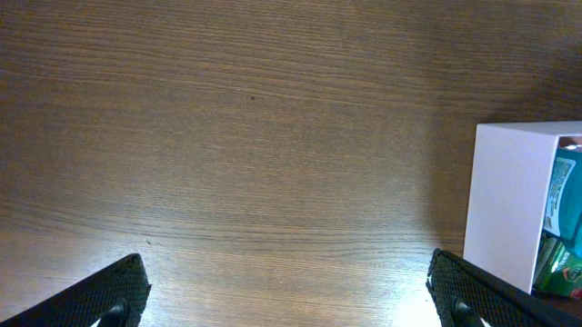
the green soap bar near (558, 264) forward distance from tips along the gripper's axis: 15.0 centimetres.
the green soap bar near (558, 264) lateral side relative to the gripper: Right.
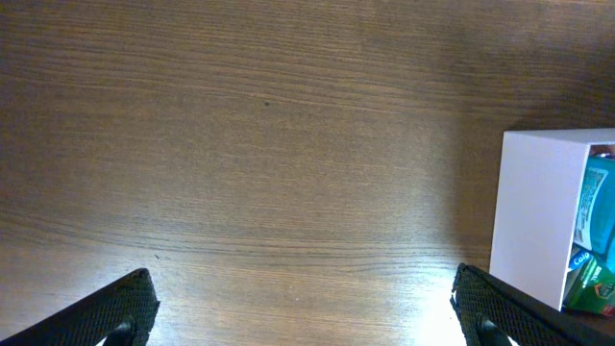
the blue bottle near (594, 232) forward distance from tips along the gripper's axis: 10.2 centimetres.
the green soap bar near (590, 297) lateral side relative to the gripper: Right.
